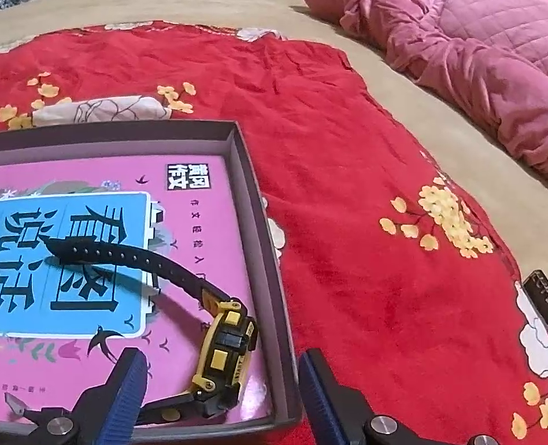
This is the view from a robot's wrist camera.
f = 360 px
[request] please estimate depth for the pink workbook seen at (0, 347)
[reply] About 13.3 centimeters.
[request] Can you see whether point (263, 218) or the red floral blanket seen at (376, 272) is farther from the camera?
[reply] The red floral blanket seen at (376, 272), by depth.
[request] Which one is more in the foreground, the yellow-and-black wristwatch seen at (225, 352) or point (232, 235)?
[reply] The yellow-and-black wristwatch seen at (225, 352) is in front.
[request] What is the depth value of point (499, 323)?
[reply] Its depth is about 22.1 centimeters.
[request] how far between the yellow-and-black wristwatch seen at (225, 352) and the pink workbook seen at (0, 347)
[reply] The distance is about 12.2 centimeters.
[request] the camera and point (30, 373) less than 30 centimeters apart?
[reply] yes
